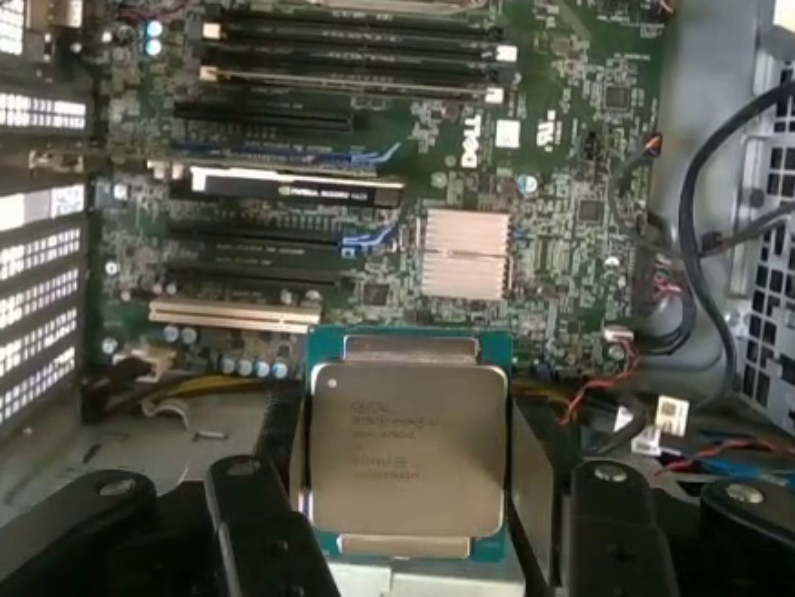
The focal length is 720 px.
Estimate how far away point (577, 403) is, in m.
0.326
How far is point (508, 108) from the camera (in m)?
0.365
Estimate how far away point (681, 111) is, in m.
0.380
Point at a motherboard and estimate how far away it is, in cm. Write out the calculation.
Location: (381, 10)
Endpoints: (88, 66), (661, 66)
Span in pixels = 661 - 88 = 573 px
Physical span ≈ 29.1 cm
Depth = focal length × physical span / span in pixels = 720 × 29.1 / 573 = 36.6 cm
